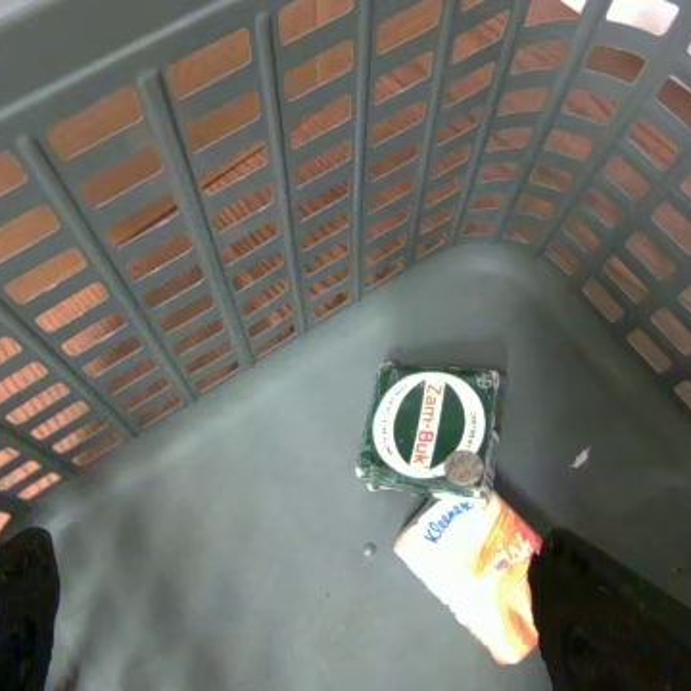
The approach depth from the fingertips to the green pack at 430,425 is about 0.19 m.
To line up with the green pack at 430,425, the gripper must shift right.
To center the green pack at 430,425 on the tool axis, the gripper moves 0.07 m to the right and 0.10 m down.
